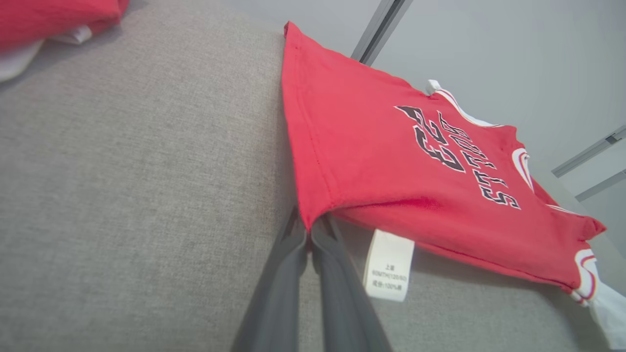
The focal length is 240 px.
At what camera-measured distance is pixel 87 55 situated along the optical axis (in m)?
0.15

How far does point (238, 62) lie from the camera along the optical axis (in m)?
0.22

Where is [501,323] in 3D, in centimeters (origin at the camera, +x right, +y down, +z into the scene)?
(14.0, 11.3, 17.1)

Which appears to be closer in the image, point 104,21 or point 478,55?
point 104,21

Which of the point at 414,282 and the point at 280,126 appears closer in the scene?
the point at 414,282

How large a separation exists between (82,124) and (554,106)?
3.794 ft

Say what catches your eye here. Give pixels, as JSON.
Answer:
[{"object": "white care label", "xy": [388, 264]}]

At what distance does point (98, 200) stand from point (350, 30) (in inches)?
26.73

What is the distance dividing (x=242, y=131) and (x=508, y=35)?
0.81 m

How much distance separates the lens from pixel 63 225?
0.324ft

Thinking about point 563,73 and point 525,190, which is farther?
point 563,73

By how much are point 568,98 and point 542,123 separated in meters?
0.10

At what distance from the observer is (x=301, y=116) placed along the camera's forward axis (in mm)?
165

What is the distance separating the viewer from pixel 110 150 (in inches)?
4.86

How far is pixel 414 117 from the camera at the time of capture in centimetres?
26.7

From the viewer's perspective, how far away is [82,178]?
11.1cm

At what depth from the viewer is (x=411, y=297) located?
0.15 m

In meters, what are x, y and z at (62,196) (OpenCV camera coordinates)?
(-0.112, 0.012, 0.104)
